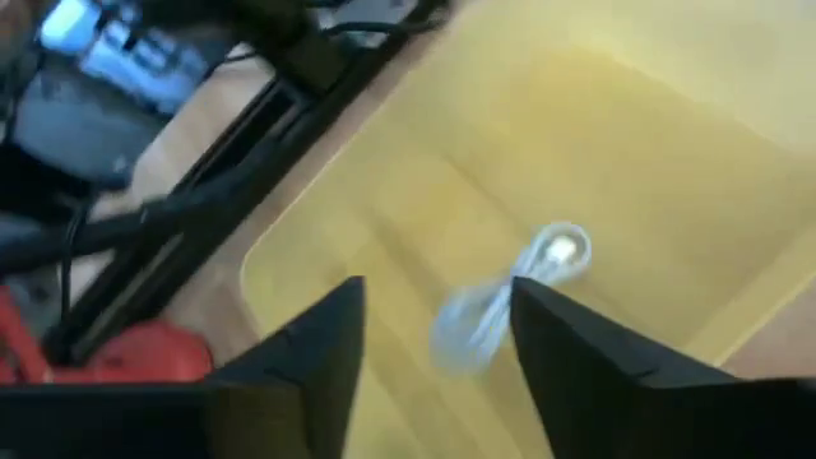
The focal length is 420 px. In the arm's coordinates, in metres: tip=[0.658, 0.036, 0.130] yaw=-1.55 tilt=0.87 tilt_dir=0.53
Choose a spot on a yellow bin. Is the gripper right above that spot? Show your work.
Yellow bin: pixel (607, 115)
Going straight down, the gripper lands at: (554, 345)
Gap right in the image ≈ 0.046 m
Gap up in the image ≈ 0.128 m
Image right, in the arm's axes = (cos(yaw), sin(yaw)) = (cos(-1.55), sin(-1.55)) = (0.021, -1.000)
Image up, in the arm's axes = (-sin(yaw), cos(yaw)) = (1.000, 0.021)
Move = gap right · image right + gap up · image up = 0.046 · (0.021, -1.000) + 0.128 · (1.000, 0.021) = (0.129, -0.043) m
Target = tip + move = (0.658, 0.036) + (0.129, -0.043) = (0.787, -0.007) m
Distance to move = √(0.129² + (-0.043)²) = 0.136 m
Lined up (within 0.02 m)? 0.136 ≥ 0.02, so no
